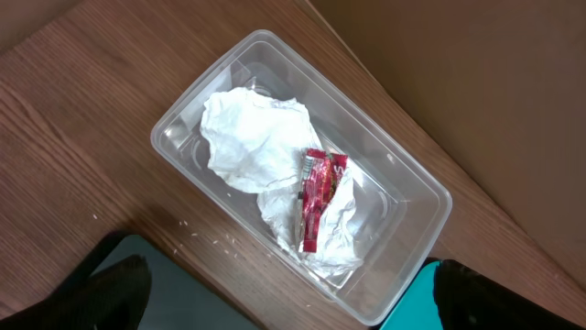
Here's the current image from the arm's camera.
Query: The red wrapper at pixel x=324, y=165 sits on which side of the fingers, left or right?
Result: Right.
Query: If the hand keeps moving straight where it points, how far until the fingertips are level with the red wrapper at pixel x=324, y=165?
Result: 28.7 cm.
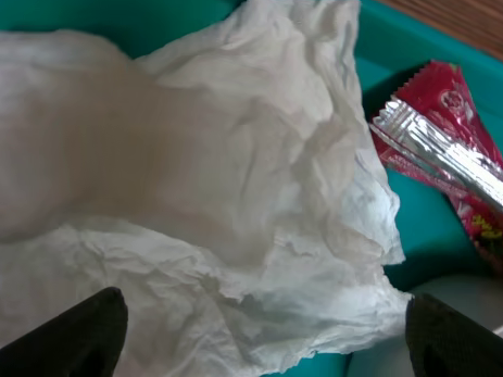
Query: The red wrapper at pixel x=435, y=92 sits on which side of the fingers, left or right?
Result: Right.
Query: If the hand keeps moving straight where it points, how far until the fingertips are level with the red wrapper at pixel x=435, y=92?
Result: 4.8 cm.
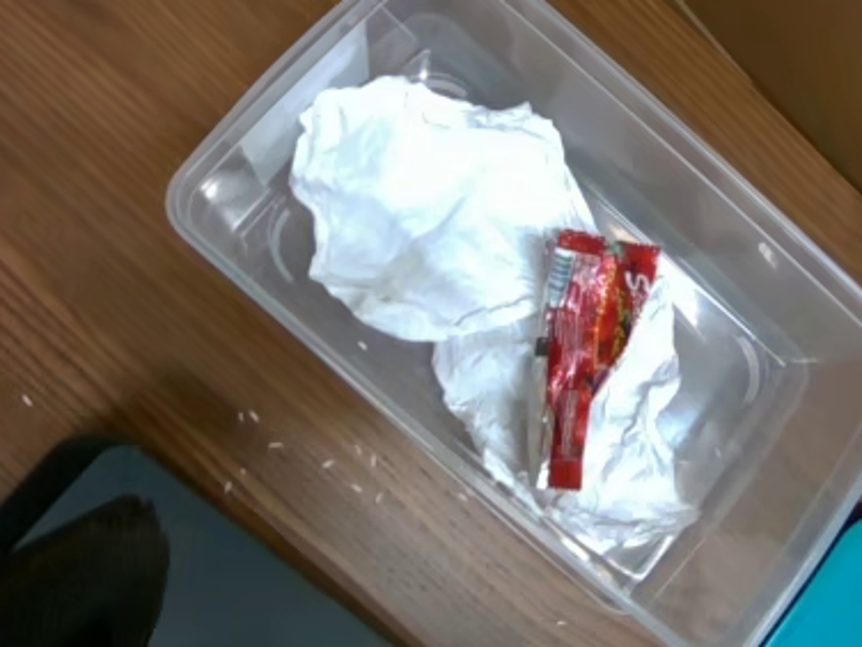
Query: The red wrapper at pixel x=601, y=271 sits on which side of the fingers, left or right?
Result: Right.
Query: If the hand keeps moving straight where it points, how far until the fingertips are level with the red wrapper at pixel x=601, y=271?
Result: 28.7 cm.
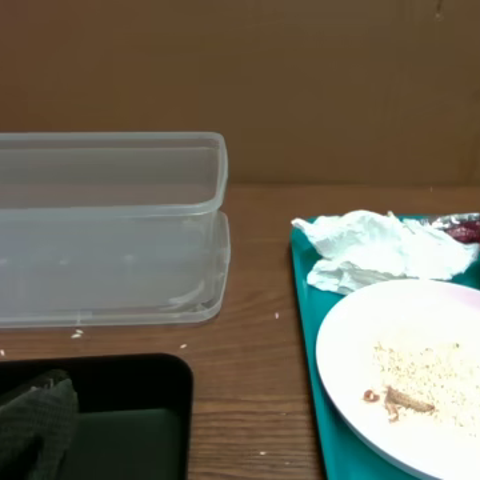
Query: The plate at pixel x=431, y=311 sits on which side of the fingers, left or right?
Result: Right.
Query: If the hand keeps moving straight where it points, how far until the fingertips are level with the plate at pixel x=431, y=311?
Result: 22.4 cm.
